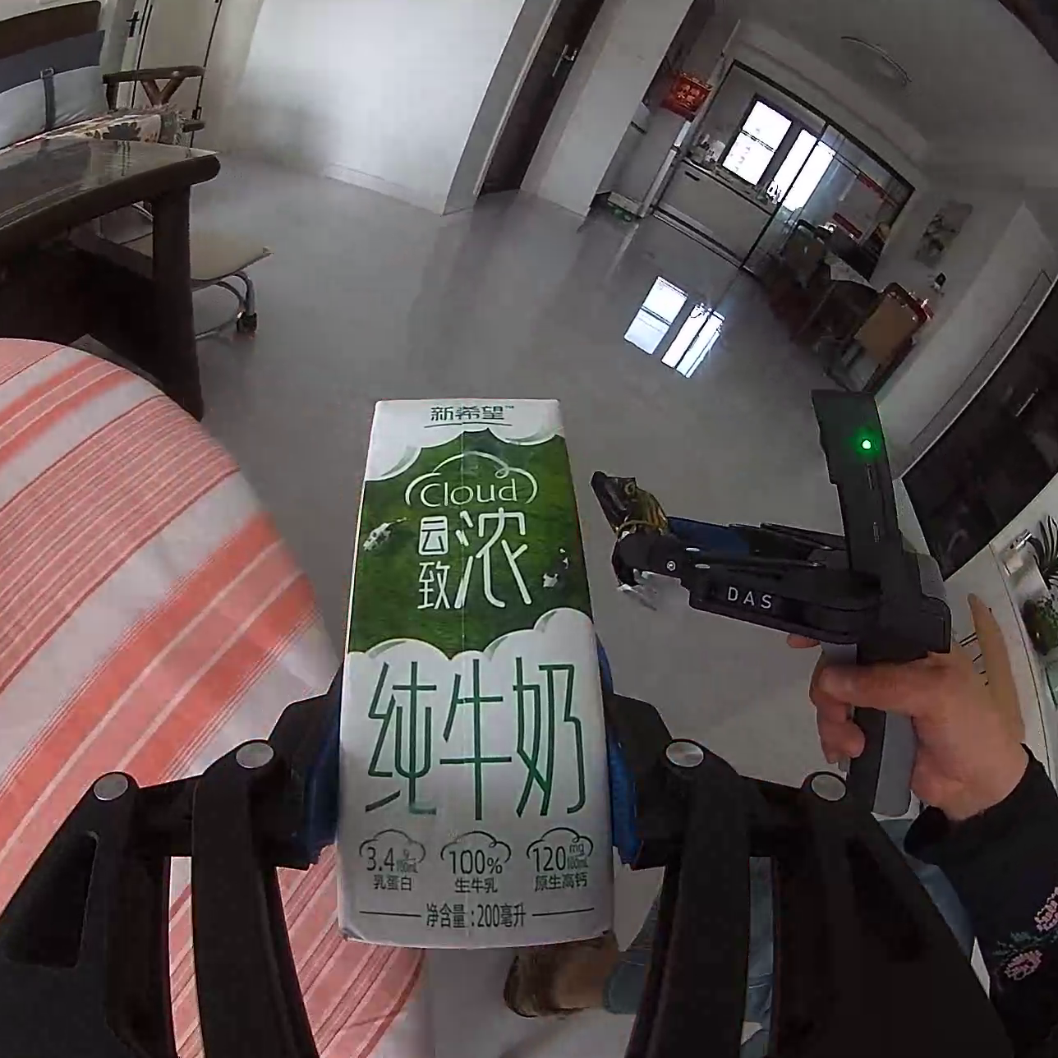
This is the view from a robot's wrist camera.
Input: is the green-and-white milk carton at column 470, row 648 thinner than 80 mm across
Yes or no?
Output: yes
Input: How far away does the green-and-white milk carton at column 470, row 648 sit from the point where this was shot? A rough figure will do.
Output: about 97 mm
